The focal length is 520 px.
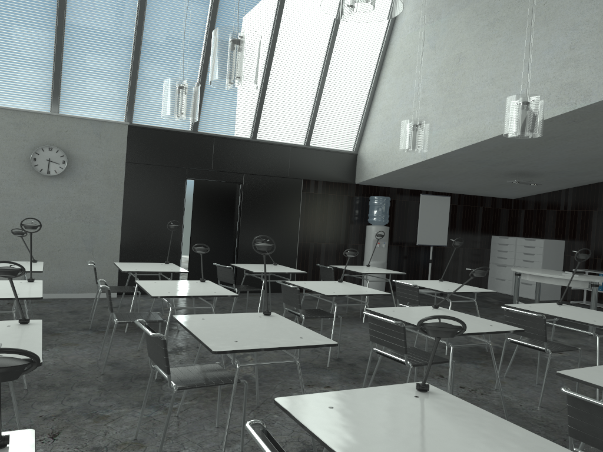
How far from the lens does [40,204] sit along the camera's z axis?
7.06 meters

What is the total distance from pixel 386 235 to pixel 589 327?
11.6ft

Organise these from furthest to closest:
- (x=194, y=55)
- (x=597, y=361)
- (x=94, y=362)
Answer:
(x=194, y=55), (x=94, y=362), (x=597, y=361)

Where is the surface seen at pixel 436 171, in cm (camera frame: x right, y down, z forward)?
(221, -89, 856)

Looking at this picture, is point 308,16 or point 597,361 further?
point 308,16

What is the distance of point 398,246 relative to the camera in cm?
1000

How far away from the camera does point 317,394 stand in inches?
78.5

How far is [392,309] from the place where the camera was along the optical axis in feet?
13.1

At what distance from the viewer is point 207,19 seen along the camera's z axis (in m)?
7.68

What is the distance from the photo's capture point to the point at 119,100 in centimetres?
760

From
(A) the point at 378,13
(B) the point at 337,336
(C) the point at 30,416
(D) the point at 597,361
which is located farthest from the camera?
(B) the point at 337,336

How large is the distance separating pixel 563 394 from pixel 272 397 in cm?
240

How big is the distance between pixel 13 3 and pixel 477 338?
22.4 ft

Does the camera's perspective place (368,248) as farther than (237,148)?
Yes

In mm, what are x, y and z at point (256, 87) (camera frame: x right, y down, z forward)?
(-336, -1034, 3894)

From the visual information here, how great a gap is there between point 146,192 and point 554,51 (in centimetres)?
576

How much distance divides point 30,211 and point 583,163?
815 cm

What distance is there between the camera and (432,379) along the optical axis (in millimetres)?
4492

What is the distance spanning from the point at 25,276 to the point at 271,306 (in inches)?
134

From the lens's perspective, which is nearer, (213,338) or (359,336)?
(213,338)

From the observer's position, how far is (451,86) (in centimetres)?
742

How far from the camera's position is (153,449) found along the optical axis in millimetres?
2895

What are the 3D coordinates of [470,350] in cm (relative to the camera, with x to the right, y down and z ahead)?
(182, 134, 561)
